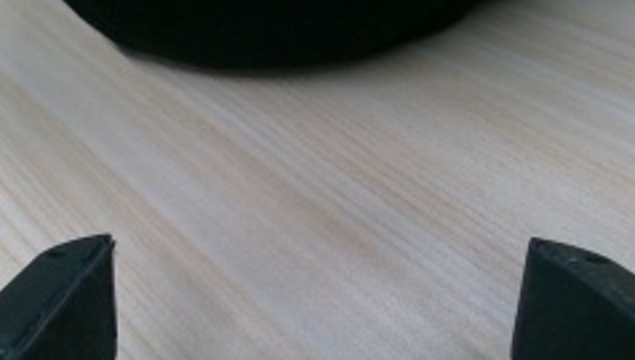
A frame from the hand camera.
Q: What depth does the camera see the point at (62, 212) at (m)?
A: It's about 0.141 metres away.
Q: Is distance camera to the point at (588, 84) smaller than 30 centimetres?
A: Yes
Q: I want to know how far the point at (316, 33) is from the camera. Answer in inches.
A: Looks like 6.2 inches.
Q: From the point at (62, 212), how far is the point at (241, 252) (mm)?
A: Approximately 49 millimetres.
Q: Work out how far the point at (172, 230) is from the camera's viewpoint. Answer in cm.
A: 13.6 centimetres or so.
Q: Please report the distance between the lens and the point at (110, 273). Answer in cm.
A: Roughly 9.0 centimetres.
